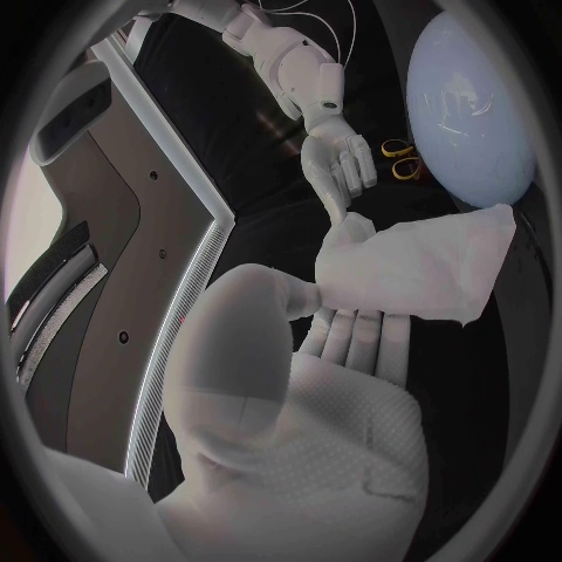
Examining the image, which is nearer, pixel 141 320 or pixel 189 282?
pixel 141 320

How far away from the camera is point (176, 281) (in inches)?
43.89

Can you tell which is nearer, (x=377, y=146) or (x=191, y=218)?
(x=377, y=146)

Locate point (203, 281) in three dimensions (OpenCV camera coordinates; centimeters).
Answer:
(-69.9, 0.0, 129.2)

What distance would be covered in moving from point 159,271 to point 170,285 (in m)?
0.122

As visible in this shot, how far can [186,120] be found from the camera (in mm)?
984

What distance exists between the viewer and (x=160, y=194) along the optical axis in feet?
3.275

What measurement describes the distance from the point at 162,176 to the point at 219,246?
743mm

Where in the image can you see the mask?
(419, 265)

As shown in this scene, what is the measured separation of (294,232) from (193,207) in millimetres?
940

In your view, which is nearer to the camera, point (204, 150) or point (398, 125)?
point (398, 125)

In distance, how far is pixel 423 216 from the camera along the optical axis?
1.807ft

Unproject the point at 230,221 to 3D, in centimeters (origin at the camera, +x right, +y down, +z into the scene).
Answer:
(-55.6, -50.0, 157.4)

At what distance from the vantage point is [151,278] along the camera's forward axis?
945 millimetres

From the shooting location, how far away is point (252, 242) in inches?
49.38

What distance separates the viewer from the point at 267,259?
1064 mm

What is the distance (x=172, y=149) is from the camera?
1.049m

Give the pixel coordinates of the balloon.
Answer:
(470, 102)

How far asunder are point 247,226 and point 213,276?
482 mm
